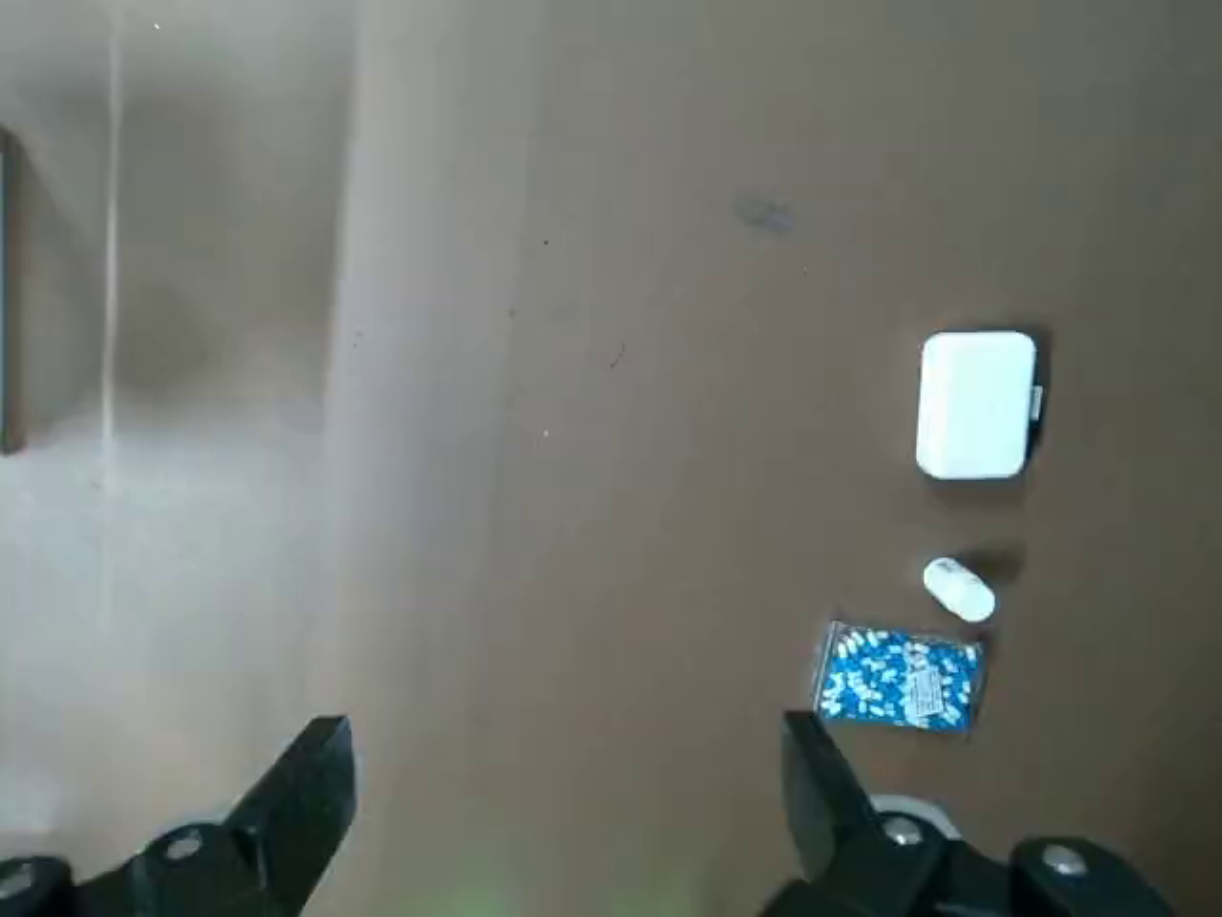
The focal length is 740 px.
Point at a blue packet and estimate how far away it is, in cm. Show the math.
Position in the image: (888, 677)
Edge pixels: (820, 668), (981, 691)
Size in the image = sqrt((981 - 820)^2 + (691 - 668)^2) = 163 px
Actual size ≈ 13.9 cm
Depth = focal length * actual size / size in the image = 740 * 13.9 / 163 = 63.1 cm
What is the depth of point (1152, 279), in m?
0.554
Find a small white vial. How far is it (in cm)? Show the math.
Position in the image: (951, 583)
Edge pixels: (931, 562), (988, 618)
Size in the image = sqrt((988 - 931)^2 + (618 - 562)^2) = 80 px
Actual size ≈ 6.0 cm
Depth = focal length * actual size / size in the image = 740 * 6.0 / 80 = 55.5 cm
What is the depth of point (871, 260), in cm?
54.7
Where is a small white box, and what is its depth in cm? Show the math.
Position in the image: (978, 411)
Edge pixels: (979, 331), (979, 478)
Size in the image = 478 - 331 = 147 px
Actual size ≈ 10.8 cm
Depth = focal length * actual size / size in the image = 740 * 10.8 / 147 = 54.4 cm
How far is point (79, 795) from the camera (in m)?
0.626
